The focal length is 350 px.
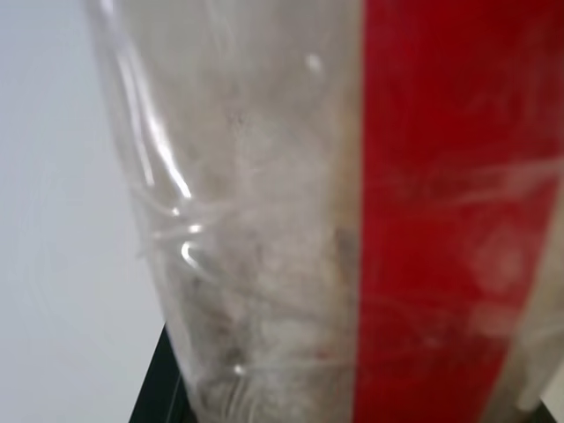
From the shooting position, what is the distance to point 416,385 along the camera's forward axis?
0.068 m

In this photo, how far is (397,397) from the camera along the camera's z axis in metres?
0.065

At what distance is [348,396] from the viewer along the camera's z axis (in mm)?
65

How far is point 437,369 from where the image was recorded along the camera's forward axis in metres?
0.072
